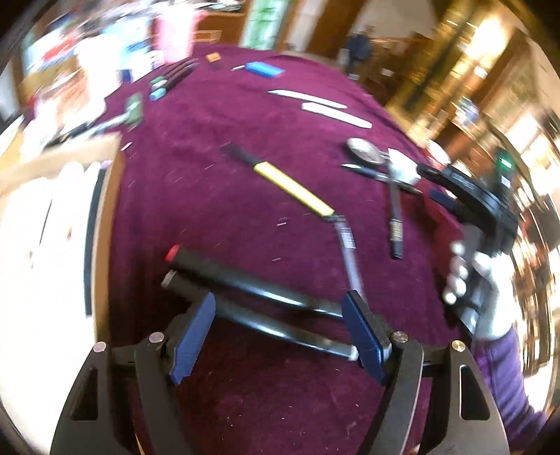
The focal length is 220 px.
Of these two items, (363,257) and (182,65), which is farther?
(182,65)

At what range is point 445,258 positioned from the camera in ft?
0.783

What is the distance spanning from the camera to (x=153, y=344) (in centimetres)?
6.4

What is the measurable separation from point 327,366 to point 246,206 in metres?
0.148

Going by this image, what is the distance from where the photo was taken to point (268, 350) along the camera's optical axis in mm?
134

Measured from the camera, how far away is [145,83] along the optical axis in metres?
0.251

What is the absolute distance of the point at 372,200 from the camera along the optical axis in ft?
0.795

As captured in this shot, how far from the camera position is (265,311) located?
147 mm

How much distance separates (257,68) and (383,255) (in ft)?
1.389

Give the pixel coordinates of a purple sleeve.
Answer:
[508, 378]

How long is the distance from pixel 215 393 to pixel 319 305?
0.320 ft

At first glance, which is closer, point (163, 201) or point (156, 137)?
point (163, 201)

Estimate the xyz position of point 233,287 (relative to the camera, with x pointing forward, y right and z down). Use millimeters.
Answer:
(145, -31, 36)

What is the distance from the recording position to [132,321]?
11.4 cm

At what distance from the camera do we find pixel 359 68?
2.345 metres

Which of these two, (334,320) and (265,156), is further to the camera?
(265,156)

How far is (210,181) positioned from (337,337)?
17.3 cm

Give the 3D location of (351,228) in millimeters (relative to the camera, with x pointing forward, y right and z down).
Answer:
(209, 73, -7)
